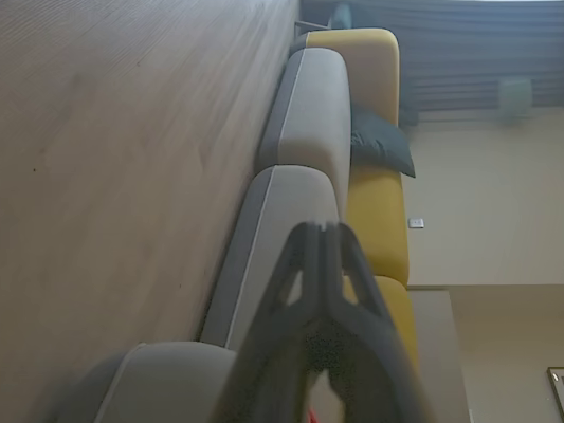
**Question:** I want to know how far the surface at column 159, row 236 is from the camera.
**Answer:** About 1.24 m.

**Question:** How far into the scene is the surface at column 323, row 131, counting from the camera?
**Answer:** About 2.17 m.

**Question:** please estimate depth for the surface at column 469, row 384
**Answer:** About 2.60 m.

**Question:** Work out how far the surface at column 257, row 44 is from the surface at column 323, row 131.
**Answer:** About 0.47 m.

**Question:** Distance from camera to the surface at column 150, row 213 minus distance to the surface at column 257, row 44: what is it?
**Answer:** About -1.00 m.

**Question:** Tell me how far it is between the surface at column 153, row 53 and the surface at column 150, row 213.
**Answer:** About 0.37 m.

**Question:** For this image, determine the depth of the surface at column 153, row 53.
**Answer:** About 1.20 m.

